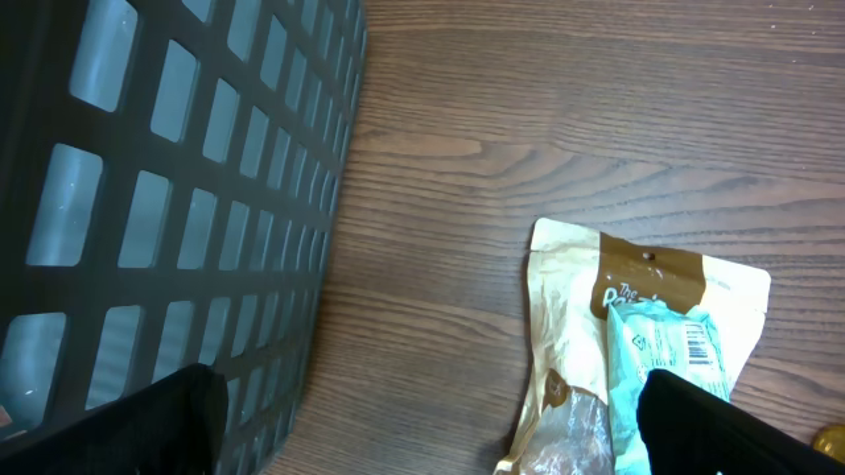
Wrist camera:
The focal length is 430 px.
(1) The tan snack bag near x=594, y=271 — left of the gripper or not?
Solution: No.
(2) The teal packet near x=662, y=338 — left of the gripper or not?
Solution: No.
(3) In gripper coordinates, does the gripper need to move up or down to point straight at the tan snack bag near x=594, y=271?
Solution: Down.
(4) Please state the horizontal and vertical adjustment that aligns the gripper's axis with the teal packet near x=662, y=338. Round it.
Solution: Right by 0.14 meters, down by 0.09 meters.
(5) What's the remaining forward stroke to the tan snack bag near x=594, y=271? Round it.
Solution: Approximately 0.17 meters.
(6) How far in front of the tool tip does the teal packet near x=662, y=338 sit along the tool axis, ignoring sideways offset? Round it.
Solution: Approximately 0.13 meters.
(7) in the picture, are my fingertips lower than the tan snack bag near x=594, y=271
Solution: Yes.
